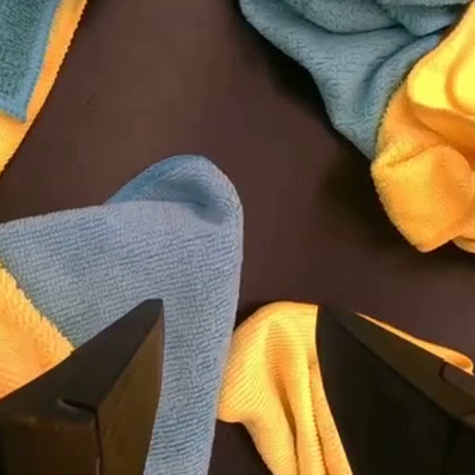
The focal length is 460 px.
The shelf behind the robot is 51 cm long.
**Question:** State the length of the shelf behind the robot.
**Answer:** 51 cm

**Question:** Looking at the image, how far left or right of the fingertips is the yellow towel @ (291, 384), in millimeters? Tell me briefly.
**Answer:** Probably 27 mm right.

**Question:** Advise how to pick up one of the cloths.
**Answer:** Pinch a raised fold or loose edge between the jaws and lift it gently.

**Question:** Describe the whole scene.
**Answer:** Several soft, fuzzy cloths in blue and yellow lie folded and crumpled on a dark surface. The dark jaws of a gripper reach in from the bottom corners.

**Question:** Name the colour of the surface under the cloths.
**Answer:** Dark brown

